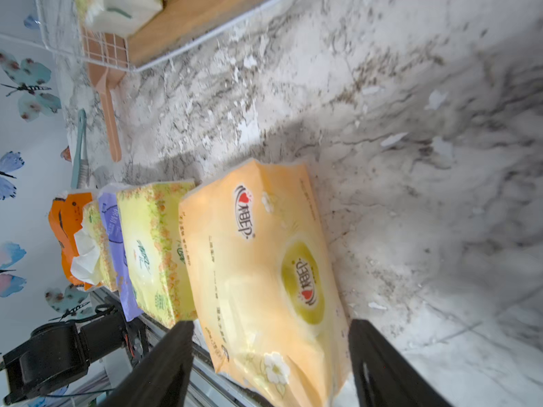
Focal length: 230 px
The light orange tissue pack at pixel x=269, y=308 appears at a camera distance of 11.1 cm.
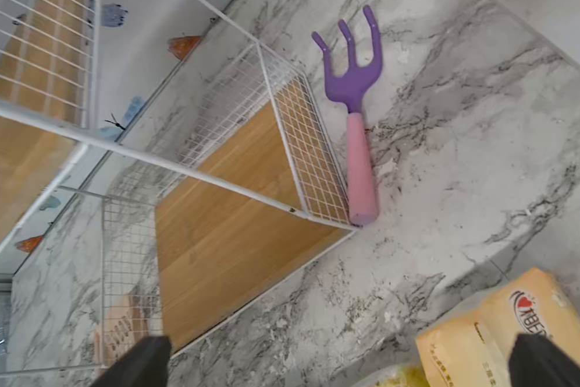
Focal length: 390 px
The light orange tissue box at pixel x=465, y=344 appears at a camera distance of 23.5 cm.
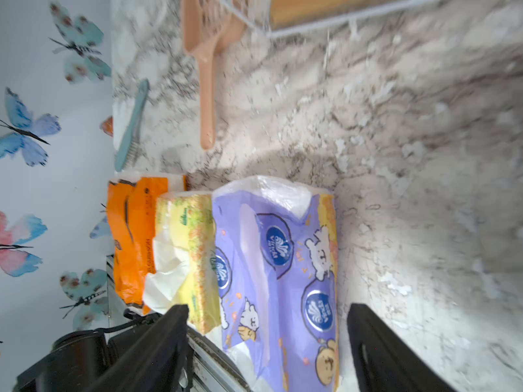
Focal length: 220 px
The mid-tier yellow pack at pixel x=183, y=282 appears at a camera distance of 20.6 cm.
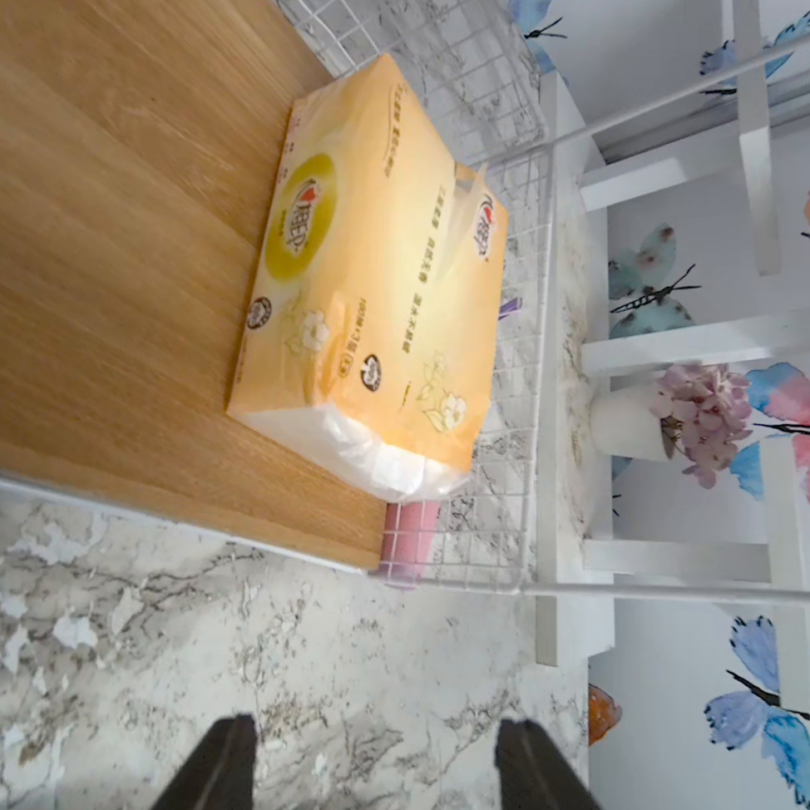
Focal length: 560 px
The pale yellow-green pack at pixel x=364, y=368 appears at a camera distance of 17.0 cm.
